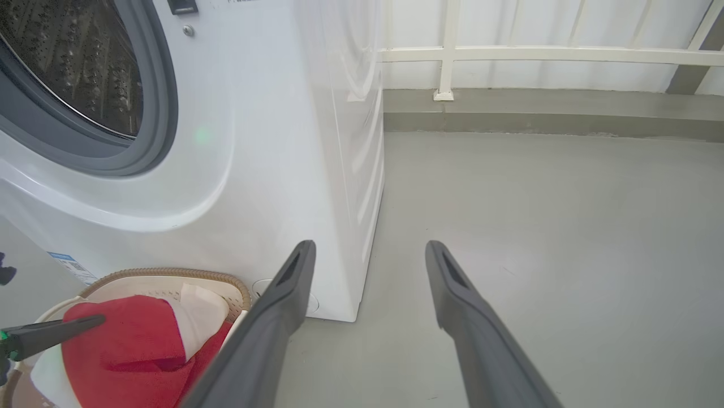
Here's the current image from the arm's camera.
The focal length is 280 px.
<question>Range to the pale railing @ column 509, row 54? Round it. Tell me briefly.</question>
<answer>84 centimeters from the camera.</answer>
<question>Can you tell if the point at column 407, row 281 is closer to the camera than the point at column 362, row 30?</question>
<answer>no</answer>
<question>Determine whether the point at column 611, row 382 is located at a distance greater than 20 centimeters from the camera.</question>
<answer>yes</answer>
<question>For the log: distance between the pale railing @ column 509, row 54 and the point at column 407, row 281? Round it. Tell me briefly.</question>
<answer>Roughly 81 centimeters.</answer>
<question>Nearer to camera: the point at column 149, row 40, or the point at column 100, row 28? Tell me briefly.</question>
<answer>The point at column 149, row 40.</answer>
